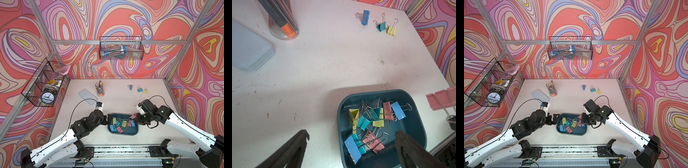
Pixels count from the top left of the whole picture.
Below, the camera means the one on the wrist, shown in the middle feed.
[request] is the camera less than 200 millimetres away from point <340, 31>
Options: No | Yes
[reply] No
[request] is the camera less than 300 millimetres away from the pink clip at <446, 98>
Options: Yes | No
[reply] Yes
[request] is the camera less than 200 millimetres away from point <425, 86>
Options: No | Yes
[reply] No
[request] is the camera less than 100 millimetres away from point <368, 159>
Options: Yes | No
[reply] No
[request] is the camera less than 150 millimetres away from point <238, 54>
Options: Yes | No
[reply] No
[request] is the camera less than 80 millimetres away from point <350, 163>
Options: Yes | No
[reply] No
